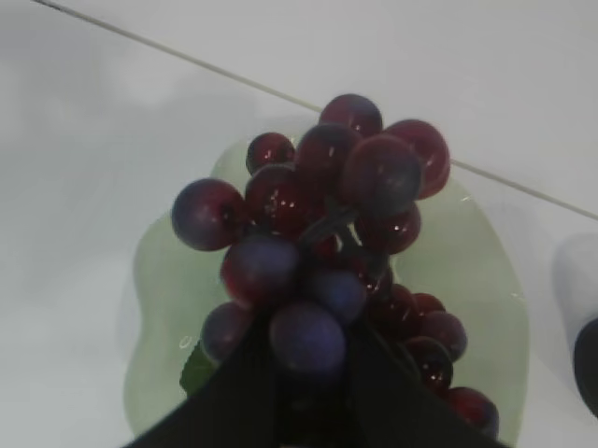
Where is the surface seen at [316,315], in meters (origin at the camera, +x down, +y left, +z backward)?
(0.021, -0.003, -0.090)

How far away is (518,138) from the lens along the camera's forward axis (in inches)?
15.00

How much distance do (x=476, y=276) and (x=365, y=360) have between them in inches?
9.08

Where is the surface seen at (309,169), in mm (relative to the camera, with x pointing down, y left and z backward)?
(-10, -3, -117)

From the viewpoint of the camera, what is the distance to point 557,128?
39.7cm

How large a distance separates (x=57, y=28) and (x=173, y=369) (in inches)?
9.00

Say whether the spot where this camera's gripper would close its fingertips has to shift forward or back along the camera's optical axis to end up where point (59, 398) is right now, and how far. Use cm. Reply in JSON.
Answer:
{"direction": "forward", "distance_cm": 11.6}

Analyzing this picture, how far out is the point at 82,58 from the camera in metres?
0.297

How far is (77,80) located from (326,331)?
0.270 meters

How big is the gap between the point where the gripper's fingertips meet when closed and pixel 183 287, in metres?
0.130

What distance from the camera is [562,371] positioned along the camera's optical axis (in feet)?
1.064

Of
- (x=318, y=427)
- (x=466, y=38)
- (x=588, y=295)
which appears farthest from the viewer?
(x=466, y=38)

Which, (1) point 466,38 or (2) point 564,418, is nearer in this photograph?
(2) point 564,418

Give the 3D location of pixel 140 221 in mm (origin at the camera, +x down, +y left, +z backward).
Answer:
(7, 94, -275)

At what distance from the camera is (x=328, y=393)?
0.287ft

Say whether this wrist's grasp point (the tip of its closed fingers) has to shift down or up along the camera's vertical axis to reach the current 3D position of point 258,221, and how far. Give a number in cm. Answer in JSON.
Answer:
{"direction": "up", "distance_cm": 2.8}

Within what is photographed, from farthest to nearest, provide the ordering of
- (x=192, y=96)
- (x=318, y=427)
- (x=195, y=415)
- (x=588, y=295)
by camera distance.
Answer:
(x=588, y=295) → (x=192, y=96) → (x=318, y=427) → (x=195, y=415)

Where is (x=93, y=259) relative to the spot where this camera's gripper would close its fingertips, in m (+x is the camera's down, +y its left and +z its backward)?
(-0.004, 0.118, -0.142)

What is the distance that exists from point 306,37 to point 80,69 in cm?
16.1

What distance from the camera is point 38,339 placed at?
243 mm

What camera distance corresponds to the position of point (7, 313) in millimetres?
242

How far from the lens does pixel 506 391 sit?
30.5 cm

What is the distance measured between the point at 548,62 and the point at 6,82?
0.428 m

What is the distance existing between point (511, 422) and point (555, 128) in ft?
0.795

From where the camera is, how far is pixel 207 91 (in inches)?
12.40

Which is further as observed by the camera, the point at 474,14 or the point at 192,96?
the point at 474,14

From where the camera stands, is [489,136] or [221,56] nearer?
[221,56]
